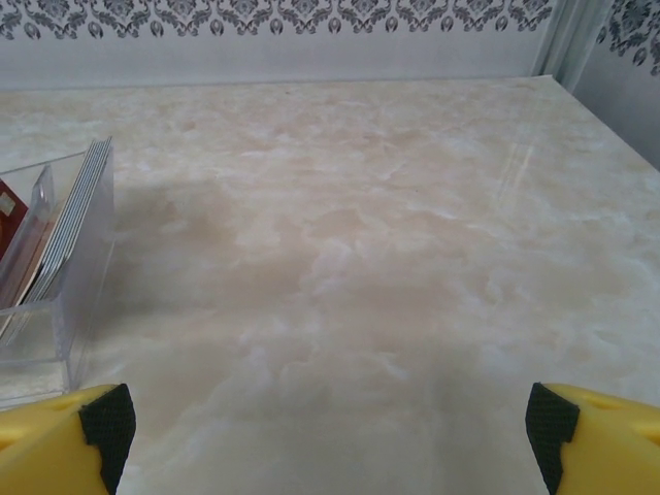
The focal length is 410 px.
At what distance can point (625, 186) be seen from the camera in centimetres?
29.8

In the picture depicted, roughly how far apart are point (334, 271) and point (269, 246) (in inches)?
1.74

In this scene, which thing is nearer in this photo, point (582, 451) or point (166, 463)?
point (582, 451)

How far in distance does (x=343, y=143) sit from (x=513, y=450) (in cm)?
24.7

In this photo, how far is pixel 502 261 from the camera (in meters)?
0.243

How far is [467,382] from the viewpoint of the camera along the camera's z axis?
0.617ft

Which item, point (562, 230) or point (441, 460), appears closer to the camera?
point (441, 460)

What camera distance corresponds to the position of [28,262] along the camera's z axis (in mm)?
175

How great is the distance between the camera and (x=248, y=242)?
25.0cm

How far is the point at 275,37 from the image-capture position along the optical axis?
0.416 metres

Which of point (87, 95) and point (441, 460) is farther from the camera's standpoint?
point (87, 95)

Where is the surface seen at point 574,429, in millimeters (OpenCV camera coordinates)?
(47, 34, 77)

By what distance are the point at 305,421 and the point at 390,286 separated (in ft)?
0.288

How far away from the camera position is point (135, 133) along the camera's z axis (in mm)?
341

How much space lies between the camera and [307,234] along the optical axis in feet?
0.841

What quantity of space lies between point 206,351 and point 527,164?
272 millimetres

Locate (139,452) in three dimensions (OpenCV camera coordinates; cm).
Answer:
(-7.8, 8.2, 16.4)
